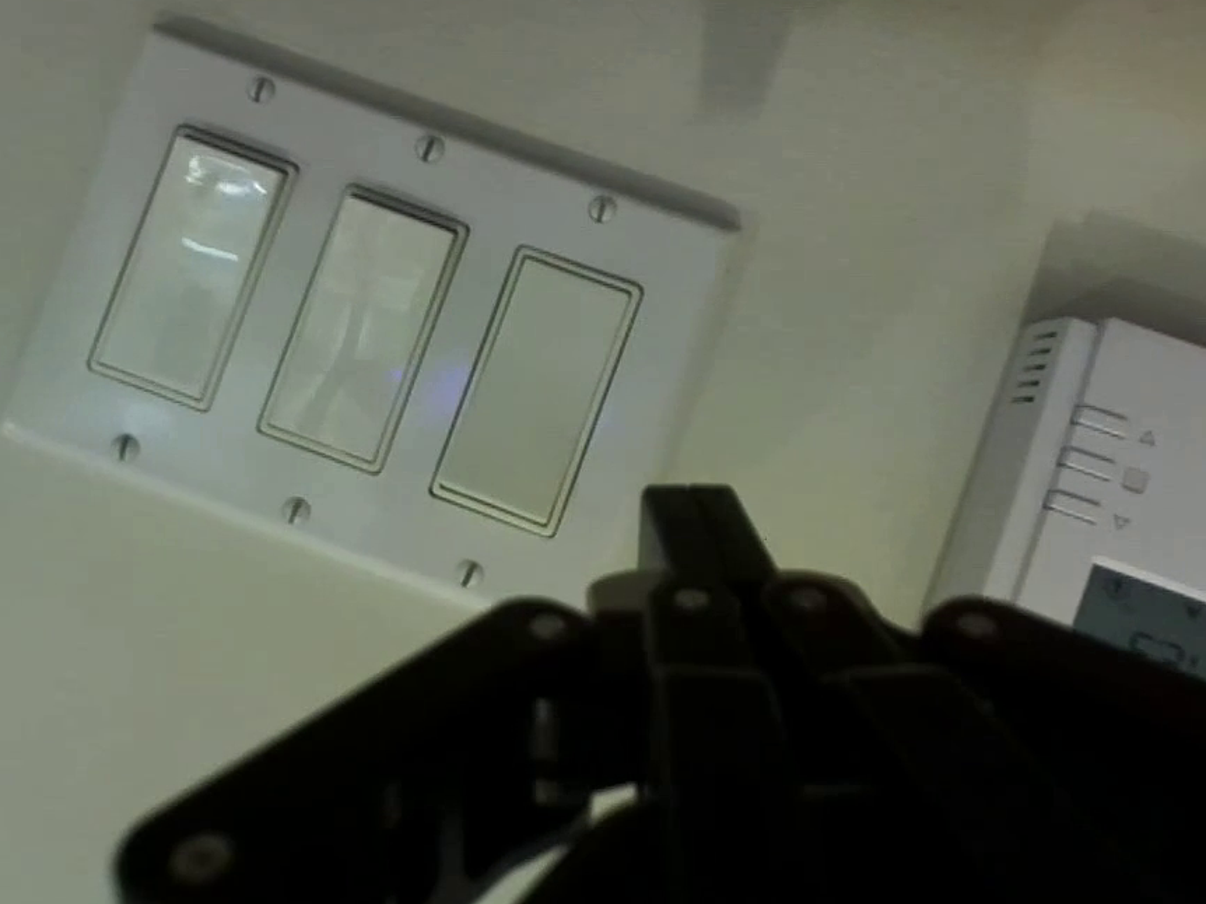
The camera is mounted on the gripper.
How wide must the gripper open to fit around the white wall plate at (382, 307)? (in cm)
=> Just about 11.6 centimeters.
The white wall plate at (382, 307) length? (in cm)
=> 16.4 centimeters, roughly.
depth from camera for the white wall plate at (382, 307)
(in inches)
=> Close to 10.4 inches.
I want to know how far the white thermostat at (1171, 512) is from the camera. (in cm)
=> Roughly 24.4 centimeters.
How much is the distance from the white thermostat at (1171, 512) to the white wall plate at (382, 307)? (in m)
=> 0.198 meters or so.
